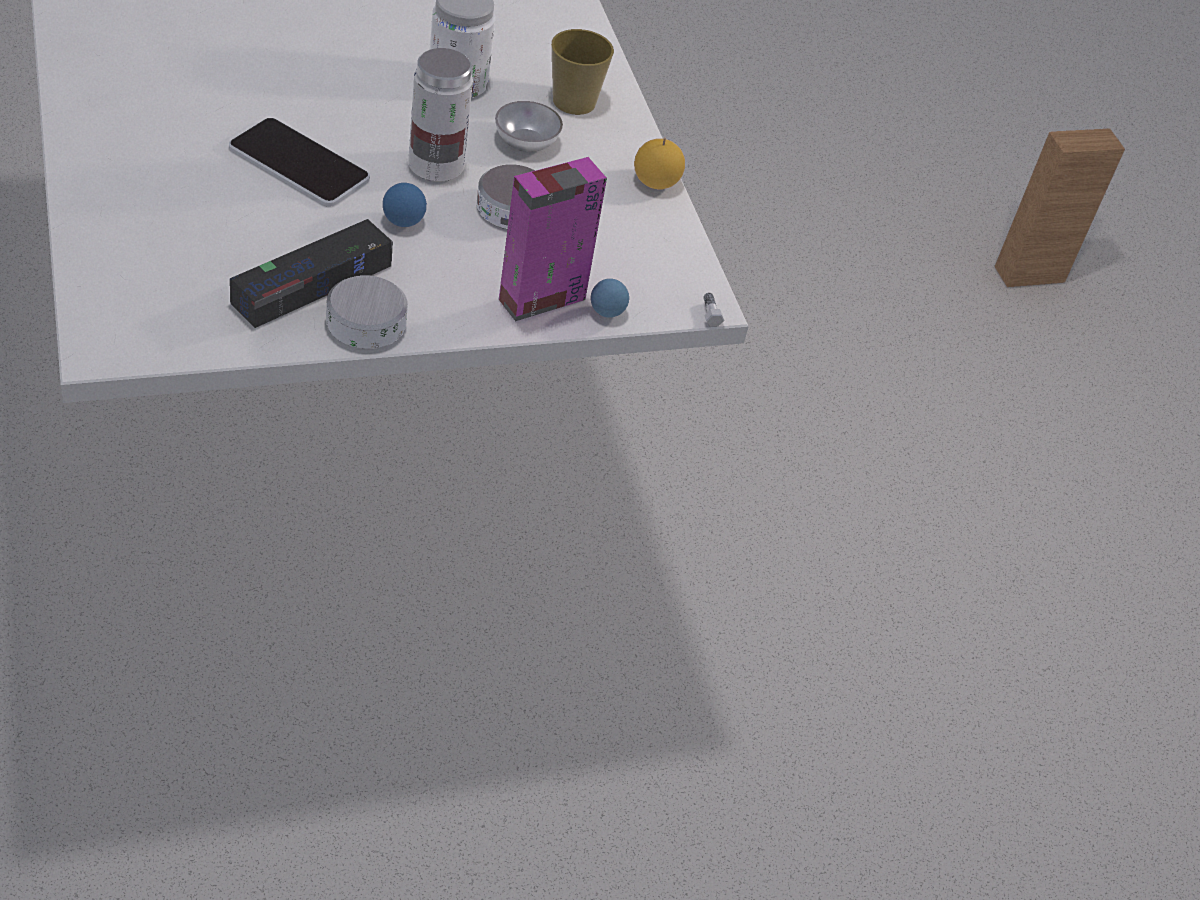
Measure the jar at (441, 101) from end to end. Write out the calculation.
Actual span ≈ 15.6 cm
Edges: (434, 181), (446, 48)
Apparent span = √((446 − 434)² + (181 − 48)²) = 134 px
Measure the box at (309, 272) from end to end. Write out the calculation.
Actual span ≈ 18.7 cm
Edges: (234, 307), (388, 237)
Apparent span = √((388 − 234)² + (307 − 237)²) = 169 px
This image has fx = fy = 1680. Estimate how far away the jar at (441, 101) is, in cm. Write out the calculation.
Depth = focal length × actual span / apparent span = 1680 × 15.6 / 134 = 195.6 cm
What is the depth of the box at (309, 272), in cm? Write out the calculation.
Depth = focal length × actual span / apparent span = 1680 × 18.7 / 169 = 185.9 cm
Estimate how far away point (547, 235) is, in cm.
176.0
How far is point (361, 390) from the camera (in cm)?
275.5
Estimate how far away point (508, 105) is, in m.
2.047
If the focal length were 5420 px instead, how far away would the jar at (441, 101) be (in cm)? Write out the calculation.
Depth = focal length × actual span / apparent span = 5420 × 15.6 / 134 = 631.0 cm
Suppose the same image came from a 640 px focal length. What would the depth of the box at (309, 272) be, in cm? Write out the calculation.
Depth = focal length × actual span / apparent span = 640 × 18.7 / 169 = 70.8 cm
